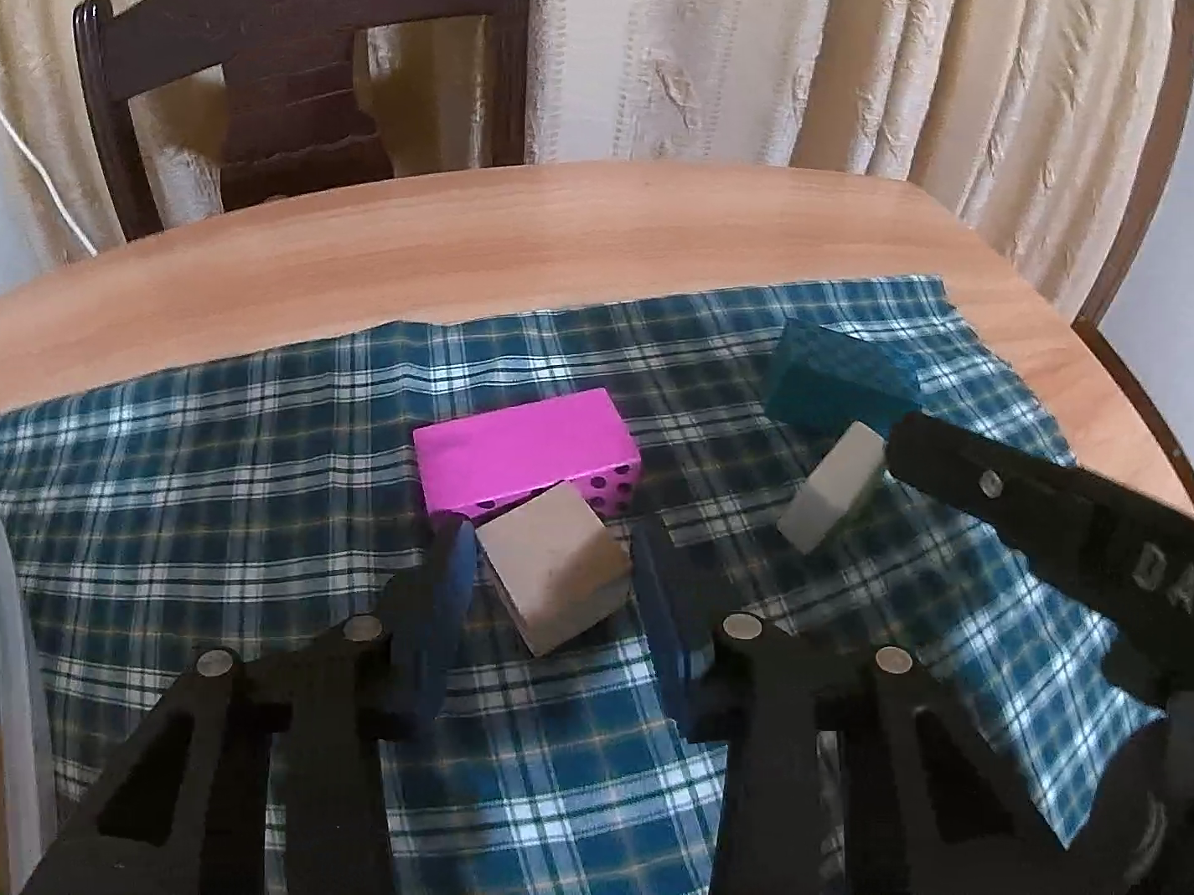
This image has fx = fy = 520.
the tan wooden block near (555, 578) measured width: 31 mm
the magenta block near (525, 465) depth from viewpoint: 136 mm
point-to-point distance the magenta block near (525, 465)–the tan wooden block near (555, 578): 33 mm
